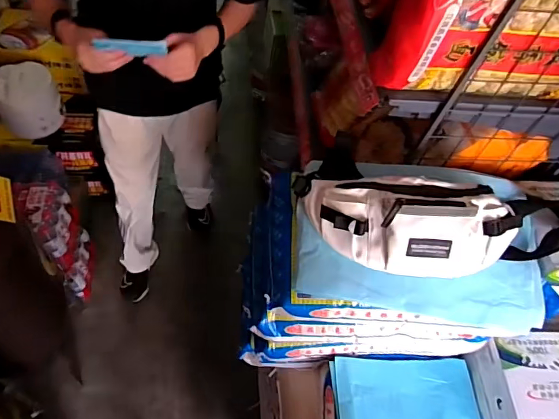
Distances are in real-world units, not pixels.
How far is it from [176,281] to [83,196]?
22.90 inches

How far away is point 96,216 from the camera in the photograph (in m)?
1.937

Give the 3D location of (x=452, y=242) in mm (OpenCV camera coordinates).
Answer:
(254, 50, 668)

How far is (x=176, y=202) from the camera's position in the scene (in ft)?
6.561

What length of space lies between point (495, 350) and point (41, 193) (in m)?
1.419

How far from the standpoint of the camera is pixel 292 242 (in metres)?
0.745

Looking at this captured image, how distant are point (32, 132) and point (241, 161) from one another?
1.126 meters

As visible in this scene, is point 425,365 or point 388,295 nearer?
point 388,295

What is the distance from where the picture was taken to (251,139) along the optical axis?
2.350 m

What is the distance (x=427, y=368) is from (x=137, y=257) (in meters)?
1.185

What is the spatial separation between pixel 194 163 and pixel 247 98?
0.872m

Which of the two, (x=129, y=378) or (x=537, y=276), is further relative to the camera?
(x=129, y=378)

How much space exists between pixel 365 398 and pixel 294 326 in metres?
0.203

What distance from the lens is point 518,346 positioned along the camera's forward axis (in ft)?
2.729

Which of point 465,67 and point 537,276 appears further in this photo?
point 537,276

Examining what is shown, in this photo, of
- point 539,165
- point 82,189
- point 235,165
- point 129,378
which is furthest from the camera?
point 235,165

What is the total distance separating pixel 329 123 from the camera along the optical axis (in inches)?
42.43

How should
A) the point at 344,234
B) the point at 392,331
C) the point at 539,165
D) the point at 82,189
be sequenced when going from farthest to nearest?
1. the point at 82,189
2. the point at 539,165
3. the point at 392,331
4. the point at 344,234

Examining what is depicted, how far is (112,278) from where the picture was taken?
5.814ft

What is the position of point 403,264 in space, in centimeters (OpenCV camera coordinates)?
(18.7, 8.5, 67.8)

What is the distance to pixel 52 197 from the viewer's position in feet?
4.853

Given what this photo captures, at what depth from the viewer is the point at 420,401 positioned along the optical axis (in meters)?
0.865

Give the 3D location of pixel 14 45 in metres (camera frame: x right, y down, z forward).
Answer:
(-1.070, -0.663, 1.659)
